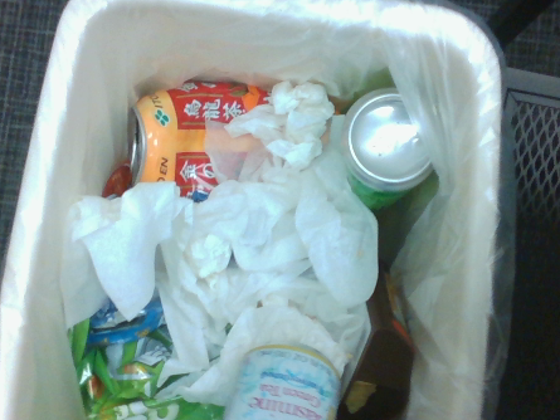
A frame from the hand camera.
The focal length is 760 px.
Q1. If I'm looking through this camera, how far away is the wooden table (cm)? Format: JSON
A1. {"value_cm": null}

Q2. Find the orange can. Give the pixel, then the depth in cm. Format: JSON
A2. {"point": [189, 132], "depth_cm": 46.8}

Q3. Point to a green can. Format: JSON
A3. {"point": [386, 143]}

